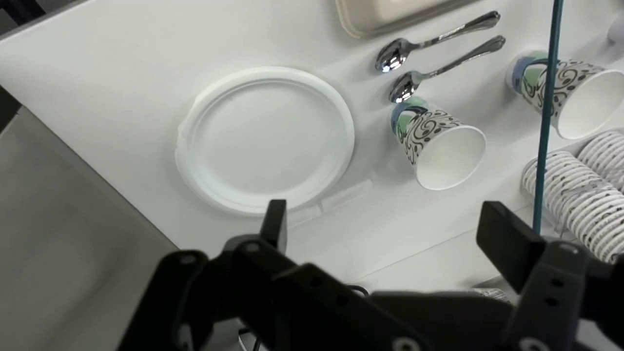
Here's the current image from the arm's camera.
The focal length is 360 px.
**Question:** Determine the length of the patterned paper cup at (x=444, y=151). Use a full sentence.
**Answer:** Measured along its longest side, the patterned paper cup at (x=444, y=151) is about 11.7 centimeters.

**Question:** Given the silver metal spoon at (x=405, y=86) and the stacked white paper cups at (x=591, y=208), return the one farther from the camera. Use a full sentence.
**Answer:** Of the silver metal spoon at (x=405, y=86) and the stacked white paper cups at (x=591, y=208), the camera is farther from the stacked white paper cups.

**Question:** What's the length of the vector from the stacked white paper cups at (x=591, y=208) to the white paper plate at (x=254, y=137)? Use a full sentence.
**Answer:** As the crow flies, the stacked white paper cups at (x=591, y=208) to the white paper plate at (x=254, y=137) is 50.5 centimeters.

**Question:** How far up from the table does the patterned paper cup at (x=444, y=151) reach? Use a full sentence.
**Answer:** The patterned paper cup at (x=444, y=151) rises 11.3 centimeters from the table.

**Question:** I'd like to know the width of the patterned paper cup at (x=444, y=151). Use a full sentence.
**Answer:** The patterned paper cup at (x=444, y=151) has a width of 8.0 centimeters.

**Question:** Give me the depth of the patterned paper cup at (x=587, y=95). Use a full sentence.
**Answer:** The picture puts the patterned paper cup at (x=587, y=95) at a depth of 40.5 centimeters.

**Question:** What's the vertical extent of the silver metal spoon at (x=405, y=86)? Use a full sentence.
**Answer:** As it sits, the silver metal spoon at (x=405, y=86) is 1.8 centimeters tall.

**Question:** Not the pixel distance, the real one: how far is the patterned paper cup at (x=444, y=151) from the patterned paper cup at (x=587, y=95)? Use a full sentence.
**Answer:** Measured in 3D, the distance from the patterned paper cup at (x=444, y=151) to the patterned paper cup at (x=587, y=95) is 17.4 centimeters.

